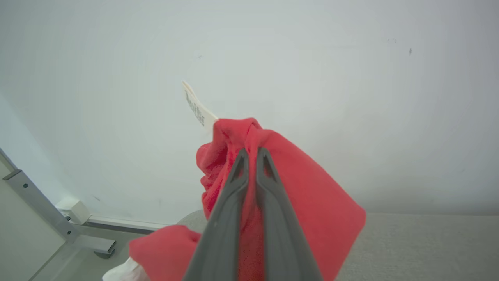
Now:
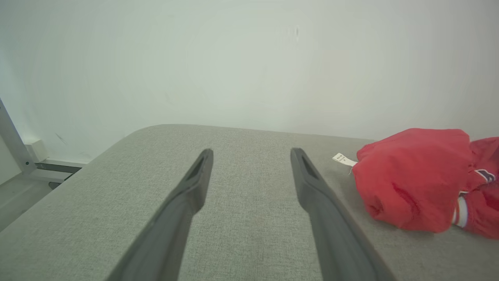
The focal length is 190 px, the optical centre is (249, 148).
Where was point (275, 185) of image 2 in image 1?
out of view
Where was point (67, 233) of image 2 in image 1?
out of view
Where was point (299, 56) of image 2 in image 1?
[417, 91]
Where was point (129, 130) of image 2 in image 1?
[168, 193]
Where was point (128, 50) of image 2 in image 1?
[156, 107]
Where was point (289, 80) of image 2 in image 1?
[394, 128]
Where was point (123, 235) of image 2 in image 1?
out of view
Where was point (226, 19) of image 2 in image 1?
[292, 48]
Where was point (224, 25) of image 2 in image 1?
[288, 58]
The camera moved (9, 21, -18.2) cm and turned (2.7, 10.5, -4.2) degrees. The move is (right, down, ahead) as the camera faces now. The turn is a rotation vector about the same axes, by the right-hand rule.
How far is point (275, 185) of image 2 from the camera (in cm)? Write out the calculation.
In image 1: out of view, so can't triangulate
Depth by eye ~ 29.3 cm
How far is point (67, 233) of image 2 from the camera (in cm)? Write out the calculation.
In image 1: out of view, so can't triangulate
Depth by eye ~ 21.6 cm
